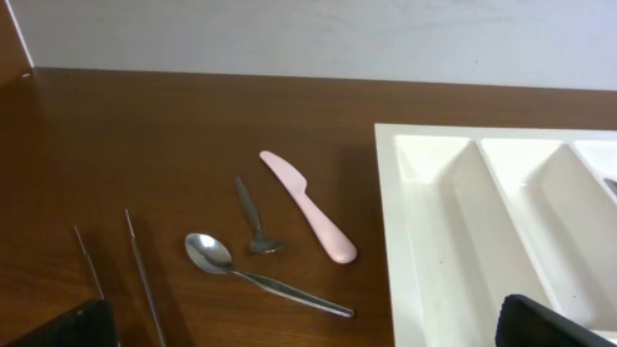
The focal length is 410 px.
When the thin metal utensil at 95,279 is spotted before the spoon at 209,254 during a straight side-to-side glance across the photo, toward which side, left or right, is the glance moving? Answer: right
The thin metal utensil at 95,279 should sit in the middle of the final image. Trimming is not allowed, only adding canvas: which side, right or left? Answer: left
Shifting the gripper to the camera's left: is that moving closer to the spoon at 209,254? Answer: yes
